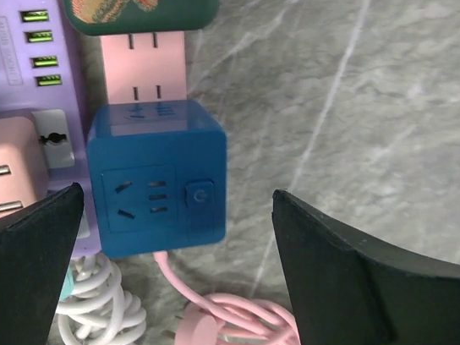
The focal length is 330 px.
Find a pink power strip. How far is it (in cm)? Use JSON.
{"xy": [145, 69], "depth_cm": 18.1}
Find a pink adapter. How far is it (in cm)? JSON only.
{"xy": [1, 171], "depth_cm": 13.6}
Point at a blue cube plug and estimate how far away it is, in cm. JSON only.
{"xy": [156, 179], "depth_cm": 14.2}
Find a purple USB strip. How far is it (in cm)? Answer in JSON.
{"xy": [9, 44], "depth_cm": 16.1}
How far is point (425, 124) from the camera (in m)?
0.266
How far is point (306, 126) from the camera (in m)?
0.246
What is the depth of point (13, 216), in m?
0.105
